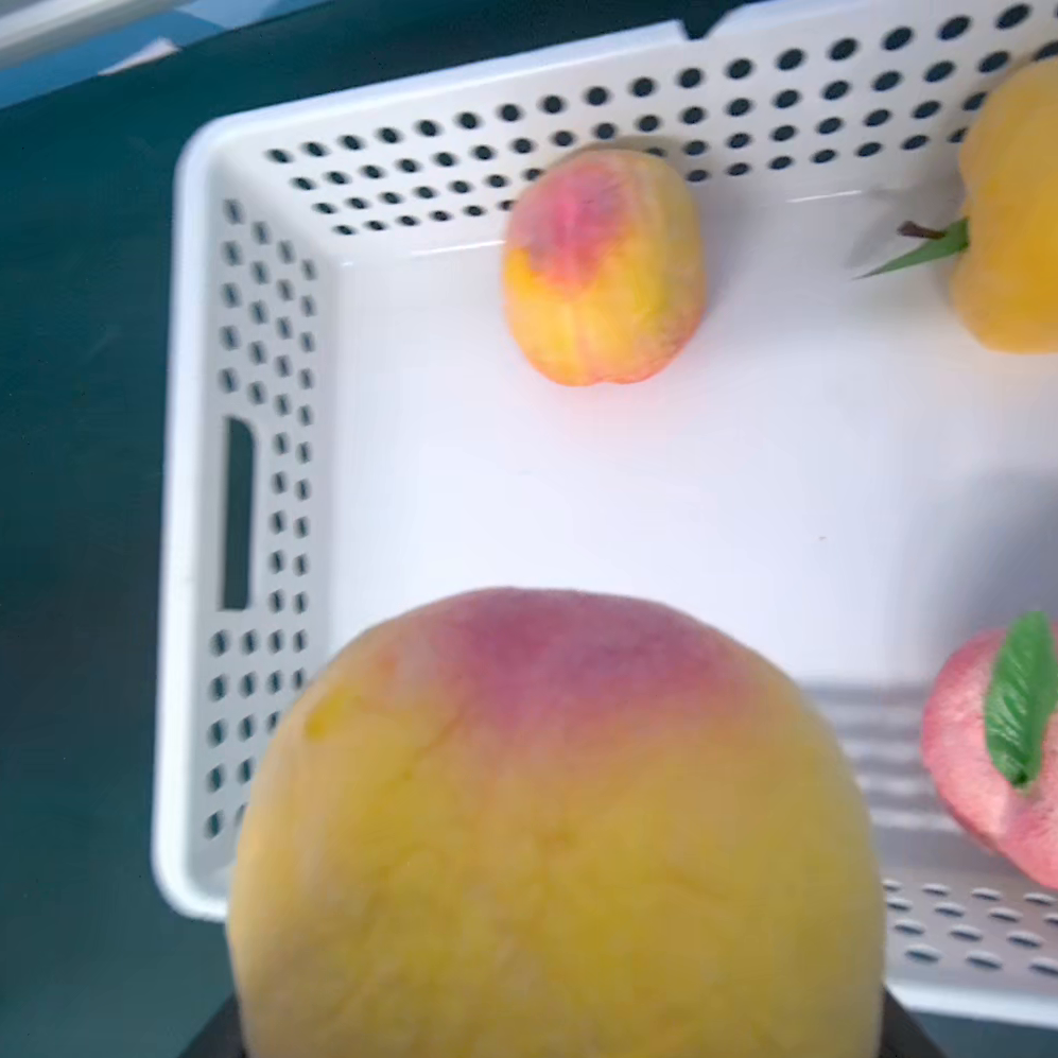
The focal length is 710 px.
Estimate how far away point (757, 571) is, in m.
0.271
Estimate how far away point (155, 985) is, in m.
0.336
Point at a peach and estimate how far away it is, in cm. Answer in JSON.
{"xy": [555, 925], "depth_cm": 5.9}
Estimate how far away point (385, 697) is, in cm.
6.8
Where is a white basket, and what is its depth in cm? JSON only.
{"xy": [852, 484], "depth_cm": 26.3}
